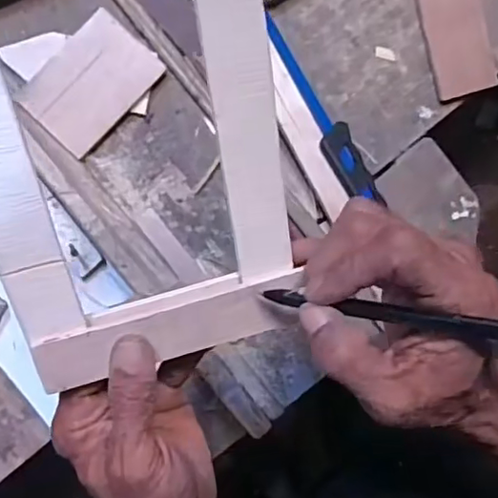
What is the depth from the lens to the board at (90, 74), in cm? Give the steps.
Edges: (136, 38), (47, 131)
Real size across the line of sight ≈ 10.9 cm
Apparent size = √((136 - 47)² + (131 - 38)²) = 129 px
Focal length ≈ 570 px
Distance = focal length × real size / apparent size = 570 × 10.9 / 129 = 48.2 cm
